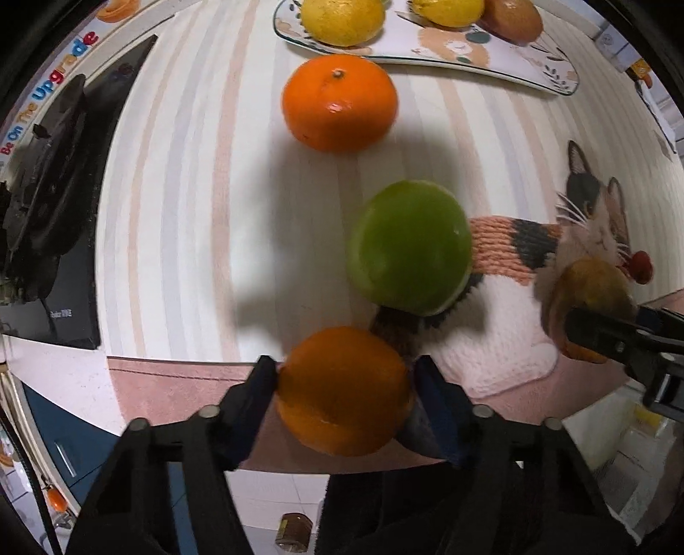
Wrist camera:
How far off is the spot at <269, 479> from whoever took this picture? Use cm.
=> approximately 95.1 cm
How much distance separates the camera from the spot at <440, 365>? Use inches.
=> approximately 5.6 in
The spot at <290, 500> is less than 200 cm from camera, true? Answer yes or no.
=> yes
